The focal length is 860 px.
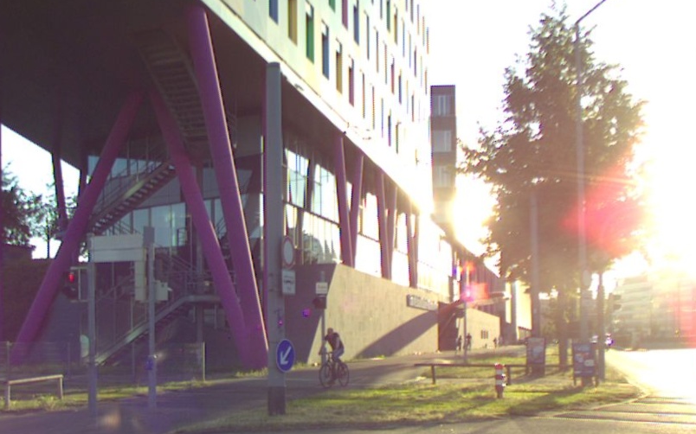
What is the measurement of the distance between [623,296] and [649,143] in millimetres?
7967

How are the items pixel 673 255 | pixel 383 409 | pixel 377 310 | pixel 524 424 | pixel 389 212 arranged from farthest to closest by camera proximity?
pixel 389 212 > pixel 377 310 > pixel 673 255 > pixel 383 409 > pixel 524 424

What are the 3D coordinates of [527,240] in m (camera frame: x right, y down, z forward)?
(6.27, 0.90, 32.69)

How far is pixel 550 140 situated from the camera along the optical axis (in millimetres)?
32615

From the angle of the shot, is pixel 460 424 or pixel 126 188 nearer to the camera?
pixel 460 424

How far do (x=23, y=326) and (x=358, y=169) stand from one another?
2095 centimetres

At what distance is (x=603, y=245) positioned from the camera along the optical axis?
33.1 m

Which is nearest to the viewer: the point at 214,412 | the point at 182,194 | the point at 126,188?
the point at 214,412

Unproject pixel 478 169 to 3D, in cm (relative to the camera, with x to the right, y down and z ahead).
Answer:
(463, -163, 3364)

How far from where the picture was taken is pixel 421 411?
49.4 feet

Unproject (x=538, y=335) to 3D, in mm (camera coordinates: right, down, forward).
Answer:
(6417, 4017, 31102)

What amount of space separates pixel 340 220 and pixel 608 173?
18290 millimetres

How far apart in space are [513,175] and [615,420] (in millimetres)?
20311

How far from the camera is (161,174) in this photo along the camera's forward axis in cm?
3766

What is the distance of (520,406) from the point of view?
1628 cm

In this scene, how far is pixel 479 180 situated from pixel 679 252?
750 cm

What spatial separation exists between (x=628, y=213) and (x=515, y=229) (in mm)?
3614

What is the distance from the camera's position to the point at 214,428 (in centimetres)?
1390

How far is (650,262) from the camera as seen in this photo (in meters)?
33.7

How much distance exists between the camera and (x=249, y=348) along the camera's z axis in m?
34.9

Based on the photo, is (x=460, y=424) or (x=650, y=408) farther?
(x=650, y=408)

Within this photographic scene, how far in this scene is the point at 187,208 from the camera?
36.3 meters

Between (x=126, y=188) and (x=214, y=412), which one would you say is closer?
(x=214, y=412)
